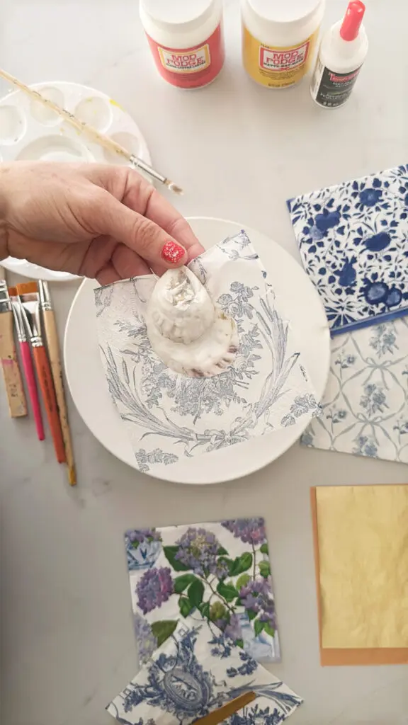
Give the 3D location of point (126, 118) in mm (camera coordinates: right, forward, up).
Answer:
(-98, 741, 310)

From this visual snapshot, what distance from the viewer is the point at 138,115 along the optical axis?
2.53ft

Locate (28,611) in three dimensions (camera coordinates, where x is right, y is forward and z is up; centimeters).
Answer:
(-21, 71, -30)

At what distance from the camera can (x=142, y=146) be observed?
29.2 inches

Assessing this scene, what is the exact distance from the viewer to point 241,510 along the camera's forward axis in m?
0.72

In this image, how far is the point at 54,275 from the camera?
28.3 inches

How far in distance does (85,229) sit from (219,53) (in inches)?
12.0

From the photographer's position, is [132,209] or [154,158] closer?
[132,209]

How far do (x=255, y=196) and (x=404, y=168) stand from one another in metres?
0.19

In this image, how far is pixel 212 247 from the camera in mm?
590

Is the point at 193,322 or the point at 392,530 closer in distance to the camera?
the point at 193,322

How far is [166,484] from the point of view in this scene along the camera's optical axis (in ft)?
2.37

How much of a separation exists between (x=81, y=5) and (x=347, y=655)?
2.94 feet

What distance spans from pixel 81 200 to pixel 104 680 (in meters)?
0.55

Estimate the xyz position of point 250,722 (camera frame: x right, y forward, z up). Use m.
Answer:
(0.05, 0.67, -0.41)

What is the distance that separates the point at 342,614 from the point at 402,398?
0.27 m

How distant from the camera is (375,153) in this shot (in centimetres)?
76

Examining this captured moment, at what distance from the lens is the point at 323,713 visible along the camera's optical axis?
68 cm

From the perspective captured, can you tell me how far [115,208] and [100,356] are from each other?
17cm

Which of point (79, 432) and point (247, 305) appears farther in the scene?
point (79, 432)

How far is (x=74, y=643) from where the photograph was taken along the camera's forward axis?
2.30 feet
